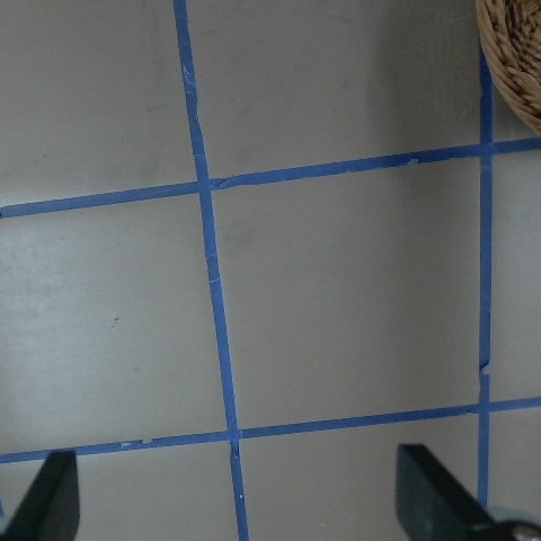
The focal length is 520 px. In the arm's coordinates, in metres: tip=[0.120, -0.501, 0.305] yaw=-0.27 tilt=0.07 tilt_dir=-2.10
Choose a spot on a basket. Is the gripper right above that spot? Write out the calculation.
Basket: pixel (516, 27)
Going straight down, the gripper lands at: (217, 277)
Error right in the picture ≈ 0.230 m
Error up in the picture ≈ 0.192 m
Picture right, in the arm's axes = (cos(yaw), sin(yaw)) = (cos(-0.27), sin(-0.27)) = (0.964, -0.267)
Picture up, in the arm's axes = (-sin(yaw), cos(yaw)) = (0.267, 0.964)
Move = error right × picture right + error up × picture up = 0.230 × (0.964, -0.267) + 0.192 × (0.267, 0.964) = (0.273, 0.124) m
Target = tip + move = (0.120, -0.501) + (0.273, 0.124) = (0.393, -0.377) m
Length of the move = √(0.273² + 0.124²) = 0.300 m
Lined up (within 0.02 m)? 0.300 ≥ 0.02, so no
